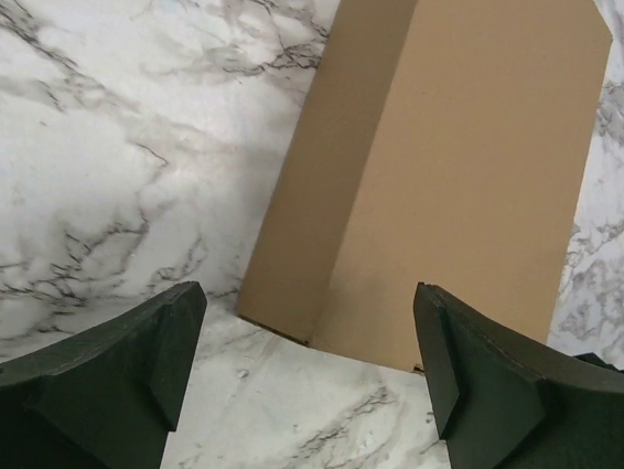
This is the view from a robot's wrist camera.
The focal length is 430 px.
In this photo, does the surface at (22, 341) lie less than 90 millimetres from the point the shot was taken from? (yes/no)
no
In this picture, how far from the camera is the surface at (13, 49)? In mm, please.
Its depth is about 153 millimetres.
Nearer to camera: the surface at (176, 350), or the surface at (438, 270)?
The surface at (176, 350) is the nearer one.
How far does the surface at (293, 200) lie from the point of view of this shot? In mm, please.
Approximately 201 millimetres.
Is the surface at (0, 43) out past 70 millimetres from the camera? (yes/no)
yes
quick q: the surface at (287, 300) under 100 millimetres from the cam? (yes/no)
no
